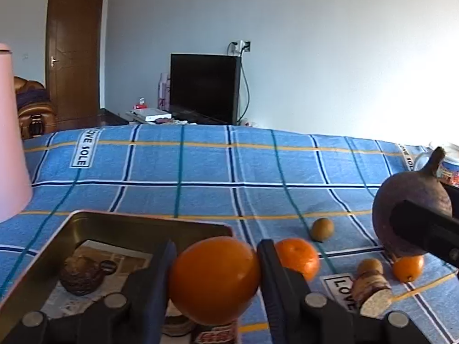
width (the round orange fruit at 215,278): 3.3 centimeters
